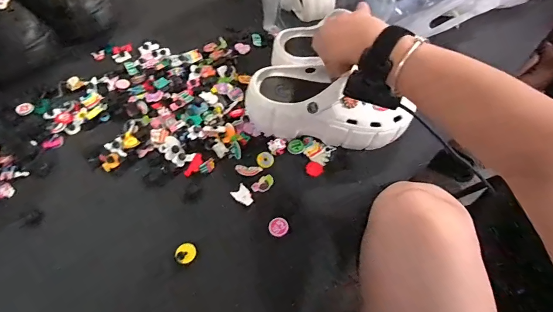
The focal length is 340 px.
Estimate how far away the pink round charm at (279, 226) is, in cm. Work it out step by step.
Opposite edges: (268, 227), (289, 227)
Physical size ≈ 2.8 cm
Size in the image = 289 - 268 = 21 px
Distance from the camera = focal length × physical size / size in the image = 340 × 2.8 / 21 = 45.3 cm
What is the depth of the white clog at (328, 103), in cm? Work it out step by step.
Opposite edges: (245, 92), (412, 119)
Physical size ≈ 24.2 cm
Size in the image = √((412 - 245)² + (119 - 92)²) = 169 px
Distance from the camera = focal length × physical size / size in the image = 340 × 24.2 / 169 = 48.7 cm
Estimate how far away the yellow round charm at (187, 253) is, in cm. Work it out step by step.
Opposite edges: (174, 253), (197, 253)
Physical size ≈ 3.0 cm
Size in the image = 197 - 174 = 23 px
Distance from the camera = focal length × physical size / size in the image = 340 × 3.0 / 23 = 44.3 cm
